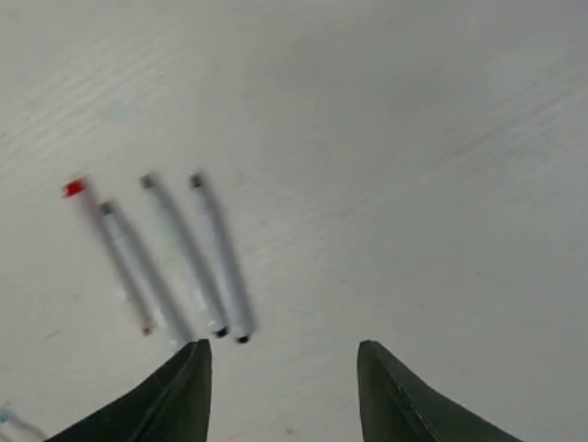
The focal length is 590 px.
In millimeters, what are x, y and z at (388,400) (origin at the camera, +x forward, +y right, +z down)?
(106, 17, 33)

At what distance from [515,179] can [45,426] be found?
304mm

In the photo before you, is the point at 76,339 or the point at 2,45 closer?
the point at 2,45

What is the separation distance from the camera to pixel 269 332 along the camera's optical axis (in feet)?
0.954

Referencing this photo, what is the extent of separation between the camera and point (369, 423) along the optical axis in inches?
4.96

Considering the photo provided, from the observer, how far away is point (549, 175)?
23.4 centimetres

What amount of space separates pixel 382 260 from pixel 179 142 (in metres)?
0.104

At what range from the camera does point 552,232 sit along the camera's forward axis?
0.794 feet

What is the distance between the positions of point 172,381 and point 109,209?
0.612 feet

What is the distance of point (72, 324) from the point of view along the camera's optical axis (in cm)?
31.6

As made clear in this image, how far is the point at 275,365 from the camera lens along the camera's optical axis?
11.73 inches

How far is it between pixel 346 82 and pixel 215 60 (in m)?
0.055

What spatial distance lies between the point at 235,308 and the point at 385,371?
176 mm

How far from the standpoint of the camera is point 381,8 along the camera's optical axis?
0.731 ft

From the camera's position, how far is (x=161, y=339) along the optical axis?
12.08 inches

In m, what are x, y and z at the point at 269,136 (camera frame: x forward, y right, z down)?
(0.252, -0.011, -0.036)

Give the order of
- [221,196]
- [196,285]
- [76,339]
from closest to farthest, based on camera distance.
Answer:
[221,196] → [196,285] → [76,339]

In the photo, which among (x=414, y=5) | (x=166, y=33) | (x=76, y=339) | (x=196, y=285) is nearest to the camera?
(x=414, y=5)

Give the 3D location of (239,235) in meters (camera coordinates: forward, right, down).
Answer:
(0.273, -0.025, 0.007)

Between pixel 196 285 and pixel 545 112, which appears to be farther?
pixel 196 285

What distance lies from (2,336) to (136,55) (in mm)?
187

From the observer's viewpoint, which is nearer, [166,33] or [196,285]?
[166,33]

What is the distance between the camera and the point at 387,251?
261mm
